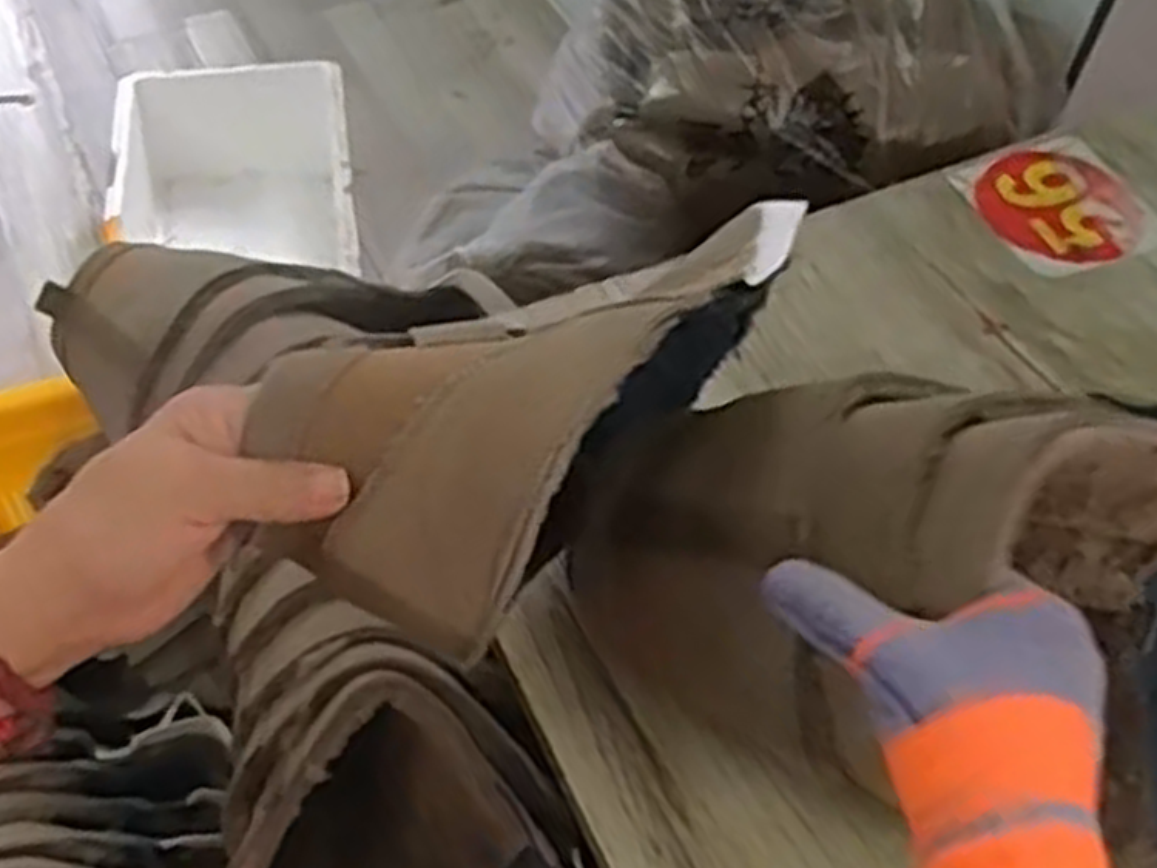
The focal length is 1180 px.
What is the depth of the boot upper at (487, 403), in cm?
41.6
